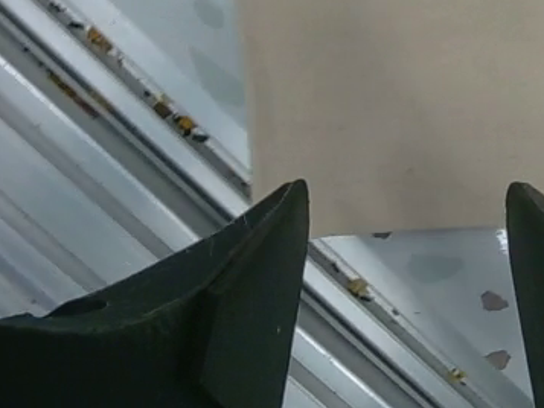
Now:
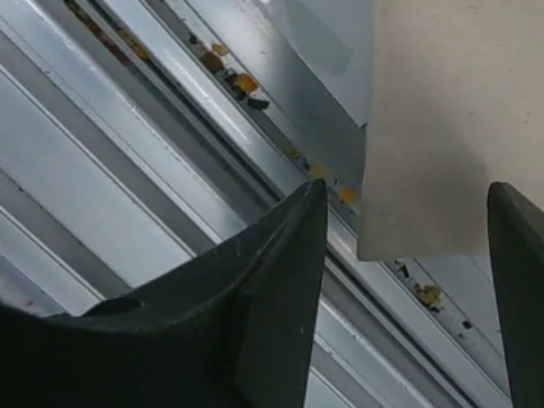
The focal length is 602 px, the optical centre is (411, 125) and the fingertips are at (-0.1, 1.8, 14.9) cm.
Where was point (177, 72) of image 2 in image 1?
[135, 119]
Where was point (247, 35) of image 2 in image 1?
[181, 85]
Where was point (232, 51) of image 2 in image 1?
[174, 99]
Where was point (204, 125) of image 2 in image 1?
[162, 161]
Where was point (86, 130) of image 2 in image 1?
[72, 169]
